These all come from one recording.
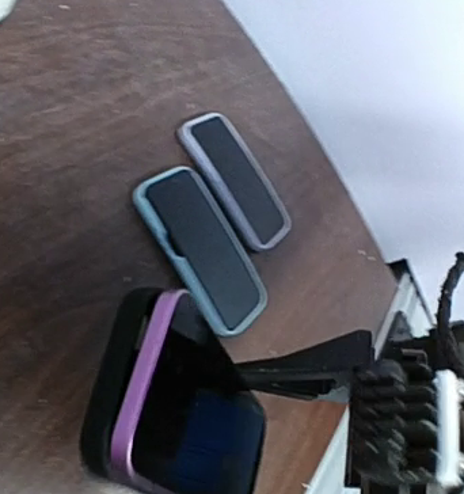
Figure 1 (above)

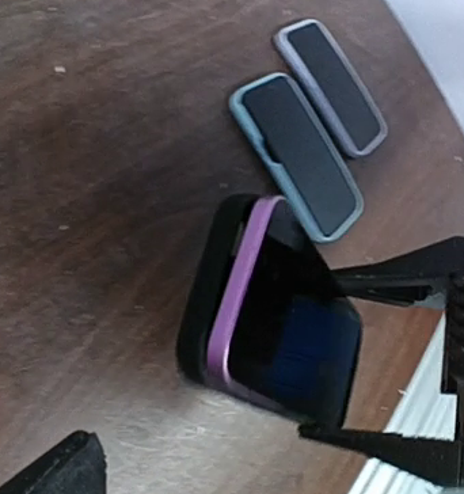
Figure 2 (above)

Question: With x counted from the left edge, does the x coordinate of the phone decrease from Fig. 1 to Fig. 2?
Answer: No

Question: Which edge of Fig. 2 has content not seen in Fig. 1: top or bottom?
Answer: Bottom

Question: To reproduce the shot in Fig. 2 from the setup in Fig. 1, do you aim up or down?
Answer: Down

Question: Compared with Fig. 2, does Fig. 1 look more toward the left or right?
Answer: Right

